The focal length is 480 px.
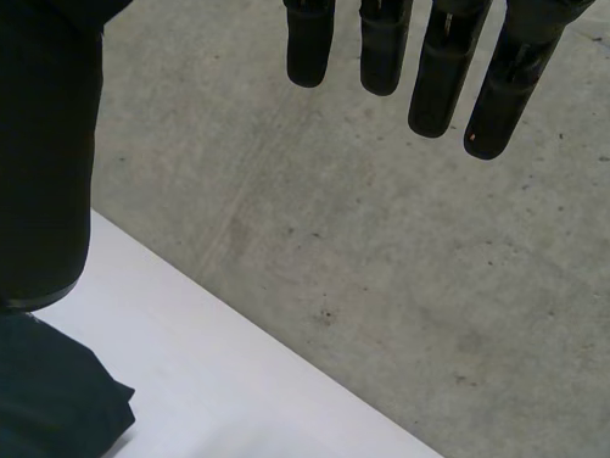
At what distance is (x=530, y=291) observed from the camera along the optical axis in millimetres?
629

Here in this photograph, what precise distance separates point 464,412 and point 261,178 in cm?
44.0

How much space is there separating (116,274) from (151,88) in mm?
316

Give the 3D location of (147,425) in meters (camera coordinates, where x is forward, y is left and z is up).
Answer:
(0.400, 0.134, -0.168)

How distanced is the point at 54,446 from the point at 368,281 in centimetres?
46.8

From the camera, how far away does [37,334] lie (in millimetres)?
338

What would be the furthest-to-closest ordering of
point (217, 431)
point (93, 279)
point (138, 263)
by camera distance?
point (138, 263) > point (93, 279) > point (217, 431)

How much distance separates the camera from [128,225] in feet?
2.578

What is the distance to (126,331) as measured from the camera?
512 millimetres

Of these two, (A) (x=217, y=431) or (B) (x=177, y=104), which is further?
(B) (x=177, y=104)

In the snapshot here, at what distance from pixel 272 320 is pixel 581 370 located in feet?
1.387

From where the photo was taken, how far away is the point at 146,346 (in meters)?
0.508

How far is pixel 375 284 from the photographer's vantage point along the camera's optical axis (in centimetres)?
68.2

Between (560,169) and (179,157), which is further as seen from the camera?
(179,157)

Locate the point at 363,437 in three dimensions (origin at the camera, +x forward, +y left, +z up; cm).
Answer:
(58.5, -7.2, -25.8)

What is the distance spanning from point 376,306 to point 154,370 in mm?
329

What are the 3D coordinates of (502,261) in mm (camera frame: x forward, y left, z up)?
(637, -260, -43)

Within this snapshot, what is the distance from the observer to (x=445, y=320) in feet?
2.162

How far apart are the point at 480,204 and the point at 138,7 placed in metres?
0.605

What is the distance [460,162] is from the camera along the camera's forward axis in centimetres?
64.6

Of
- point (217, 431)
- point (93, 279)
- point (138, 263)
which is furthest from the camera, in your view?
point (138, 263)

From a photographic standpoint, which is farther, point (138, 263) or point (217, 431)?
point (138, 263)

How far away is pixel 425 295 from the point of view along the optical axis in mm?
665
